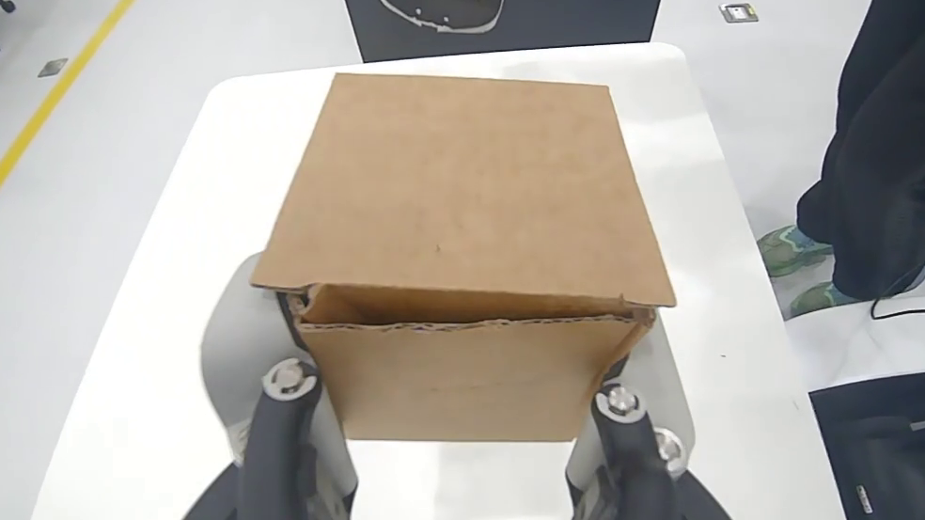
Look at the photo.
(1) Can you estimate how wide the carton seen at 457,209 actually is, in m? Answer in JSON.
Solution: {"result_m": 0.082}
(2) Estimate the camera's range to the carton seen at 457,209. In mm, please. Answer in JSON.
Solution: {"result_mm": 100}
